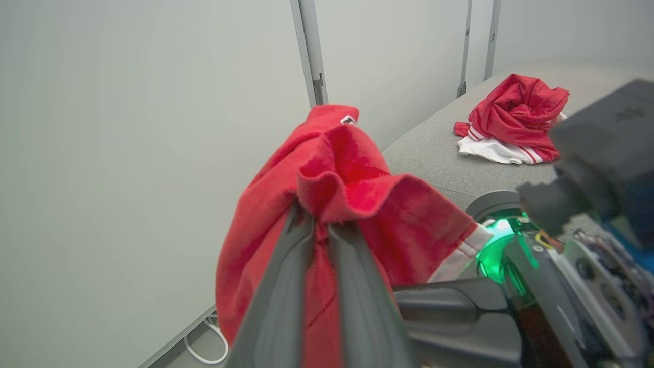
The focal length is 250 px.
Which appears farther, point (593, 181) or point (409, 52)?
point (409, 52)

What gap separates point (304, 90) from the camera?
65.7cm

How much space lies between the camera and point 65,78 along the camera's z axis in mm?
338

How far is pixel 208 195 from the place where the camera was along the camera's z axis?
538 mm

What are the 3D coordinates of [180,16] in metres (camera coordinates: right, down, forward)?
(-0.250, -0.276, 0.421)

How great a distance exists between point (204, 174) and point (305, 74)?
0.353 meters

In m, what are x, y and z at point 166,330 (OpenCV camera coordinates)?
(-0.350, 0.342, 0.537)

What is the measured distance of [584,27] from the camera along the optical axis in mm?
938

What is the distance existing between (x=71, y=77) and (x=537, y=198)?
0.529 meters

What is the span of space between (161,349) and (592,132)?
29.89 inches

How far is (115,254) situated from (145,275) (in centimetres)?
7.3

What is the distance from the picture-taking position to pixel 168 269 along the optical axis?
510 mm

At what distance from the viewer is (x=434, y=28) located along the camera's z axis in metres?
1.059

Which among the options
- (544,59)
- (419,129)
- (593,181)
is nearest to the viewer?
(593,181)

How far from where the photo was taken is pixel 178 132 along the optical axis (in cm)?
46.4

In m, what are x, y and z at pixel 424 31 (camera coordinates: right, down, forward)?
(0.402, -0.588, 1.005)

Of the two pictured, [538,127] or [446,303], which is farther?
[538,127]

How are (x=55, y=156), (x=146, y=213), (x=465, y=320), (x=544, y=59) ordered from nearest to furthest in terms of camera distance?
(x=465, y=320) < (x=55, y=156) < (x=146, y=213) < (x=544, y=59)

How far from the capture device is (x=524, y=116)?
40.3cm

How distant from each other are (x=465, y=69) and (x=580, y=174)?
1679mm

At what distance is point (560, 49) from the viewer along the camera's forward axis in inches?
41.13

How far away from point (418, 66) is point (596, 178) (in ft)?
3.716

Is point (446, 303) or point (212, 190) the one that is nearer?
point (446, 303)
